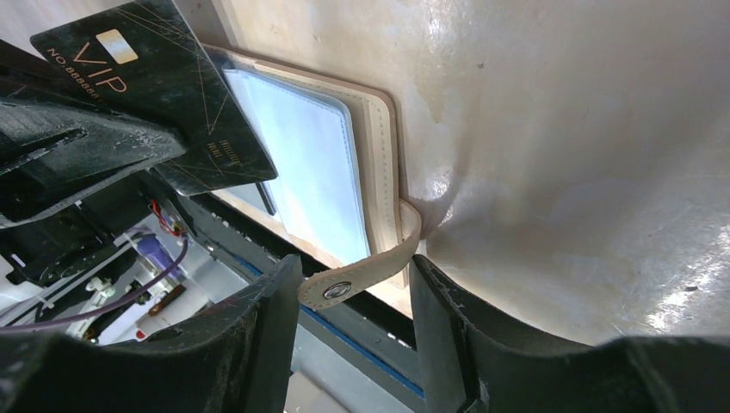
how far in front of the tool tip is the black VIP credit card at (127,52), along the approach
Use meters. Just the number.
0.046
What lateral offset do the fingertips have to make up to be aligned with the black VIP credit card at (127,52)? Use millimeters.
80 to the left
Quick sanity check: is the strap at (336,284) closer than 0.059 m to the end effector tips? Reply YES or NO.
YES
